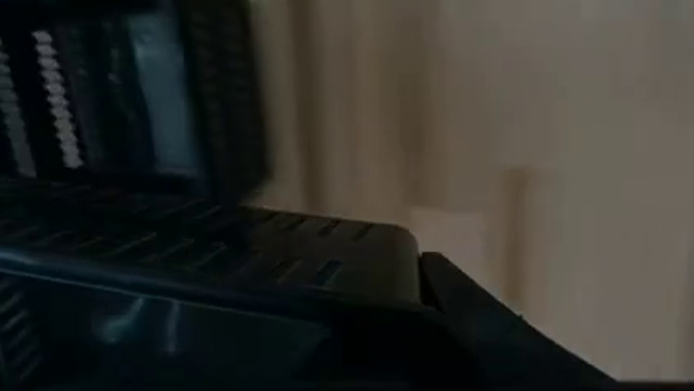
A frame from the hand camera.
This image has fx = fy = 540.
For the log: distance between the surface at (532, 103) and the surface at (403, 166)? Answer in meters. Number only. 0.072
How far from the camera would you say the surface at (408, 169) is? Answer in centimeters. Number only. 27.4
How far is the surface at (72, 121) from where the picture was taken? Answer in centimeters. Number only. 31.2
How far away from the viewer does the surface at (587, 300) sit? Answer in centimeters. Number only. 24.9
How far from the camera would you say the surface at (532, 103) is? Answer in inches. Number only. 9.2
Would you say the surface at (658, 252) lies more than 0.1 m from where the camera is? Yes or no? Yes
